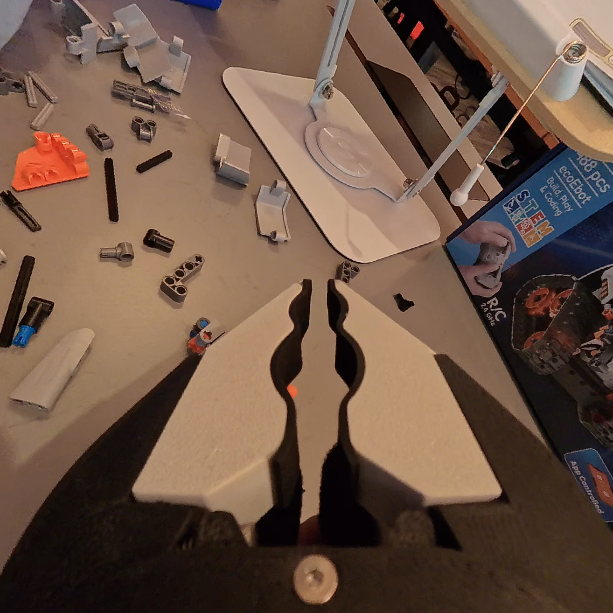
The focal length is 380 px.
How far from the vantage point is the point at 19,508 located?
14.2cm

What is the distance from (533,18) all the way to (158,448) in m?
0.271

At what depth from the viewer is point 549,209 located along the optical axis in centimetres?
30.9

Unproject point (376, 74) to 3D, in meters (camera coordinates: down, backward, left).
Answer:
(-0.328, -0.543, -0.101)

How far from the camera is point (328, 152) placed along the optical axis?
1.160ft

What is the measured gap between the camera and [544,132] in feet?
4.766

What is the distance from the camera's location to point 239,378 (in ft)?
0.286

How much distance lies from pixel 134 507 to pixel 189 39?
411 millimetres

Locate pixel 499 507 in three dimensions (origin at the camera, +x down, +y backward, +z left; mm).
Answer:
(33, -60, -32)

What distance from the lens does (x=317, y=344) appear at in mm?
249

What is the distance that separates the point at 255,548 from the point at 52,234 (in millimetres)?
208

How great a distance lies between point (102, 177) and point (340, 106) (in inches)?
11.41

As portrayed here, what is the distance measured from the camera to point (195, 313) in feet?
0.716

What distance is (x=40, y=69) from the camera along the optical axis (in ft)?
0.836

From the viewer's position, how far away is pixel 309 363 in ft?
0.782

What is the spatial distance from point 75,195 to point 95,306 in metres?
0.072

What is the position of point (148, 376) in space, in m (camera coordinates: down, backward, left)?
(0.035, -0.188, 0.078)
